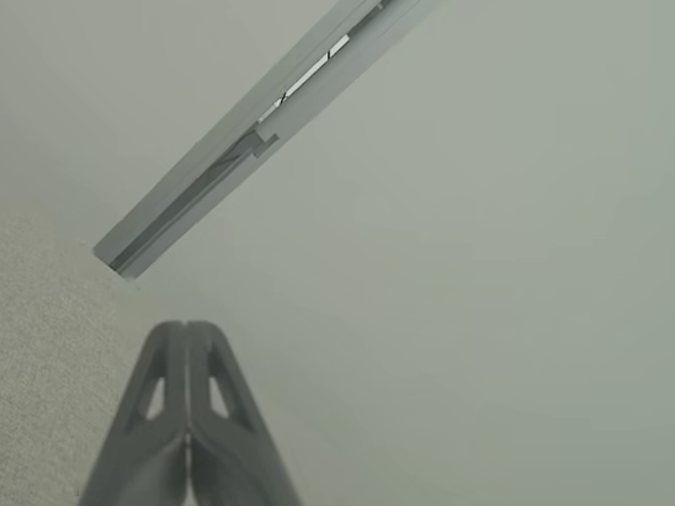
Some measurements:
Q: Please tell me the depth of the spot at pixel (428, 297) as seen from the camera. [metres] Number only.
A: 0.841
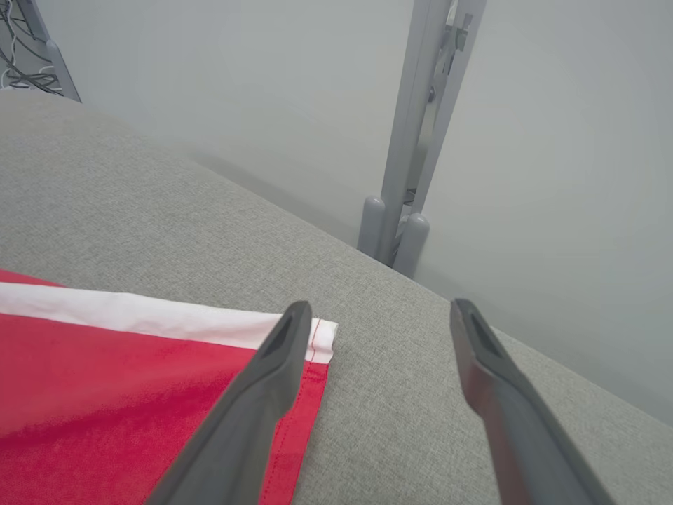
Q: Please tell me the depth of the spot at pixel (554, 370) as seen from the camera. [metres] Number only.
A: 0.236
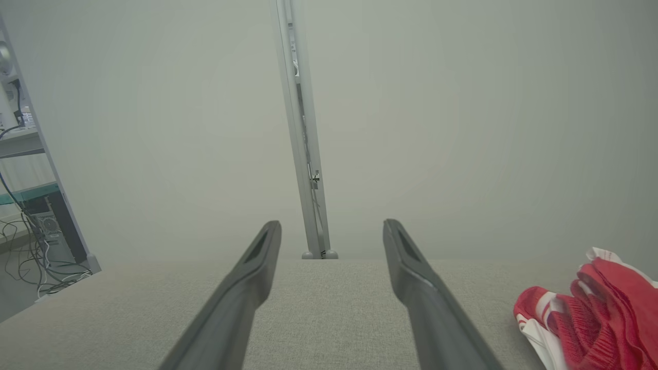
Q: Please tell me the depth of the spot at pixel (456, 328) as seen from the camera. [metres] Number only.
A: 0.062
